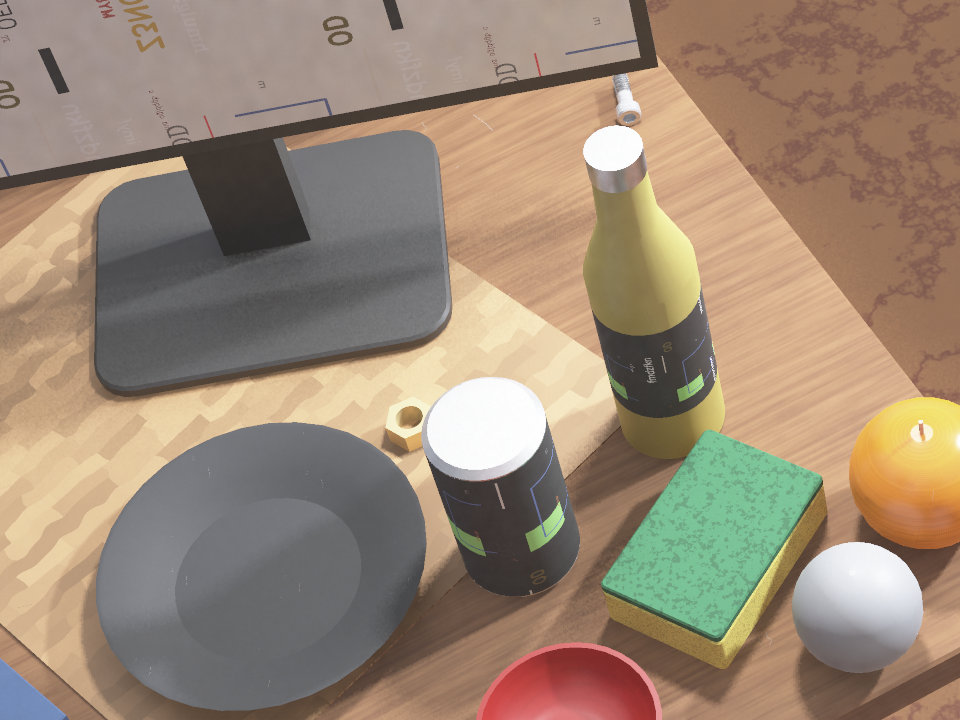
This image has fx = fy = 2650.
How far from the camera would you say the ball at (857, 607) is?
Estimated at 1.34 m.

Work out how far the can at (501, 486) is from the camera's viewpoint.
Maybe 1.37 m.

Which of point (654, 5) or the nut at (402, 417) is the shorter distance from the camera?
The nut at (402, 417), by the look of it.

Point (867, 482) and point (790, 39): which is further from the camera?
Point (790, 39) is farther.

